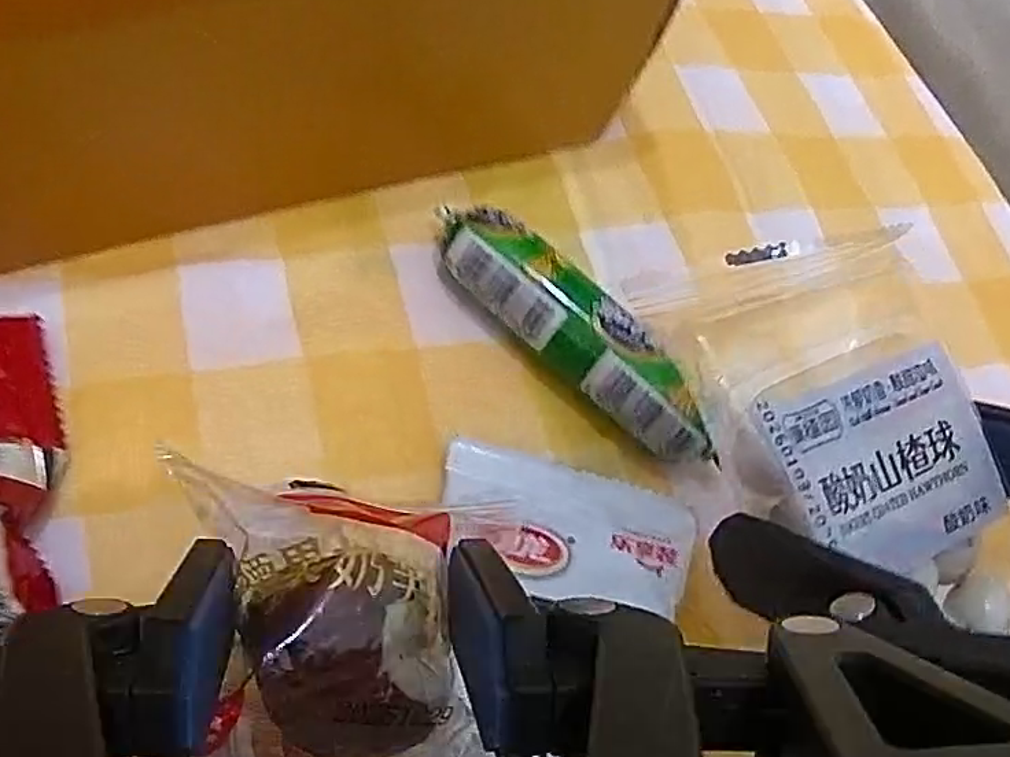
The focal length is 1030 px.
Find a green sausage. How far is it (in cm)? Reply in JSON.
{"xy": [570, 347], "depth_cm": 24.4}
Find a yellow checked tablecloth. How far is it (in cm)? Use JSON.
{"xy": [295, 299], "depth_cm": 26.0}
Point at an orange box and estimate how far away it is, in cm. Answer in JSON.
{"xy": [76, 52], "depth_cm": 19.8}
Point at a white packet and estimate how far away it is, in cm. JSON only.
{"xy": [577, 539], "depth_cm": 22.7}
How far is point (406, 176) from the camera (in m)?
0.282
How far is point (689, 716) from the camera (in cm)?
7.9
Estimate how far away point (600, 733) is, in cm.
7.8
